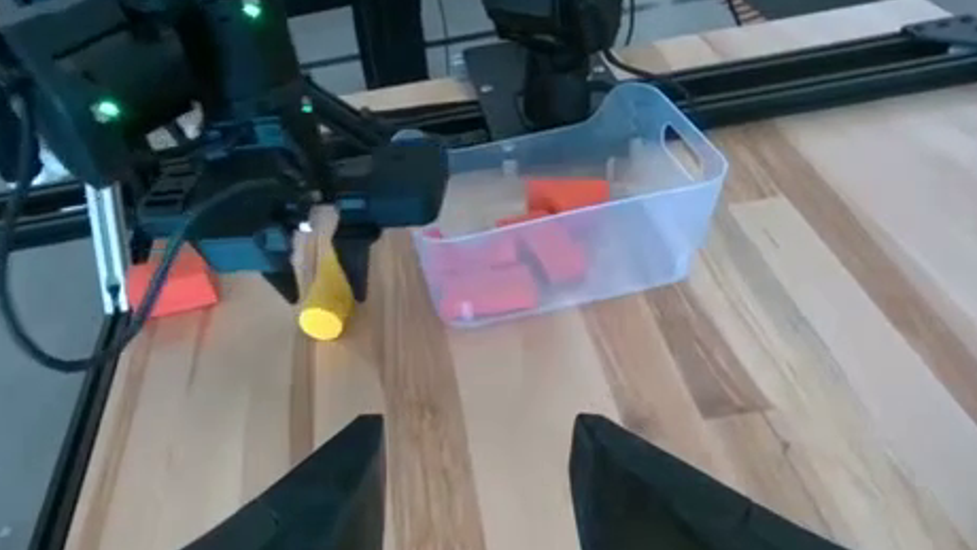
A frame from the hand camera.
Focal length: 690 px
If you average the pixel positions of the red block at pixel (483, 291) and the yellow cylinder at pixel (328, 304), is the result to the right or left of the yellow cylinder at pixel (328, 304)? right
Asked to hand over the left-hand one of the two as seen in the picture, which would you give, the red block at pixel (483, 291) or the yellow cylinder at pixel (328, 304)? the yellow cylinder
